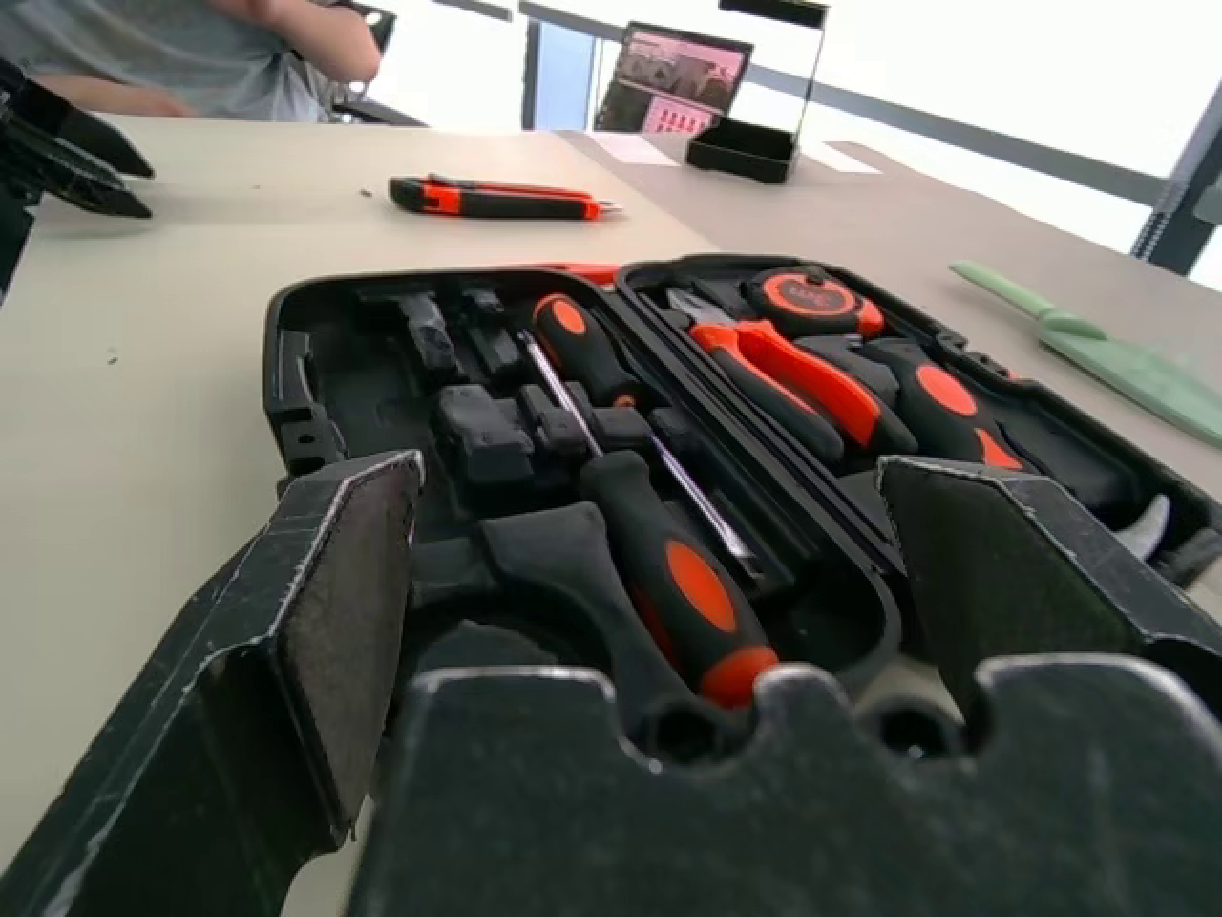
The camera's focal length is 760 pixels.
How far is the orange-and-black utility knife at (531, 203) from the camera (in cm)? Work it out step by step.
Physical size ≈ 15.8 cm
Edge pixels: (389, 190), (617, 211)
Size in pixels = sqrt((617 - 389)^2 + (211 - 190)^2) = 229 px
Distance = focal length * physical size / size in pixels = 760 * 15.8 / 229 = 52.4 cm
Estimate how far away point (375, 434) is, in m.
0.258
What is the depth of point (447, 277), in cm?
33.0
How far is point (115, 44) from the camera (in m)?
0.855
